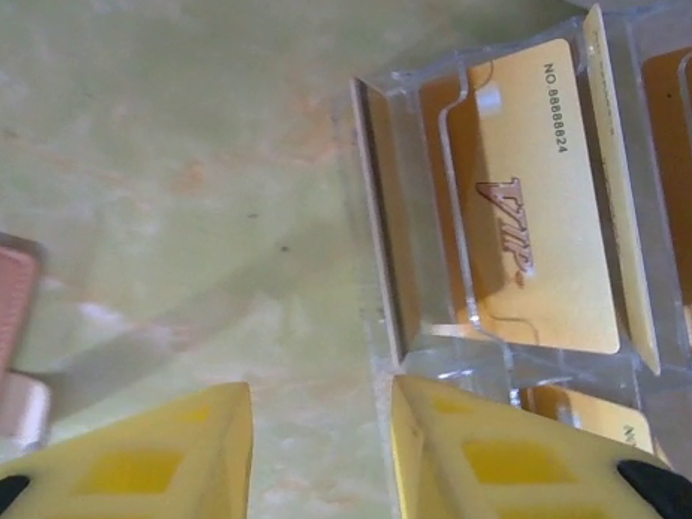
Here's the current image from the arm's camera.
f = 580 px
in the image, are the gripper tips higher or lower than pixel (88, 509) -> higher
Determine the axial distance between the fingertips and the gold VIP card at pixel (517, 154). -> 8.8 centimeters
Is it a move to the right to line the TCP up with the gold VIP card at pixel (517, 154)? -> yep
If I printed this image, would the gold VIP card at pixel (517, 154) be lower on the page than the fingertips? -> nope
